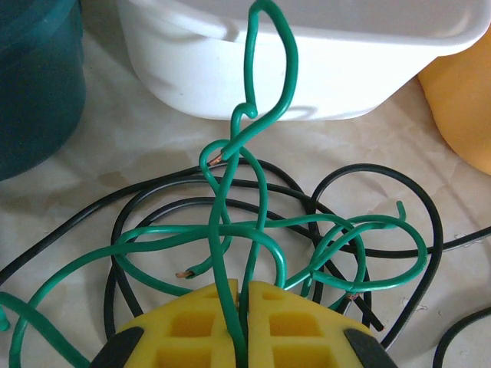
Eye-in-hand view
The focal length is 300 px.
Going by the picture, should the teal bin at pixel 41,76 be shifted left or right to make it more off-centre? -> left
If this photo were rotated a quarter turn anticlockwise, which part would the teal bin at pixel 41,76 end up in, bottom or top? -> bottom
In an upside-down mirrored copy of this picture, flipped only top to bottom, which half holds the part of the white tub at pixel 362,47: right or left? -> right
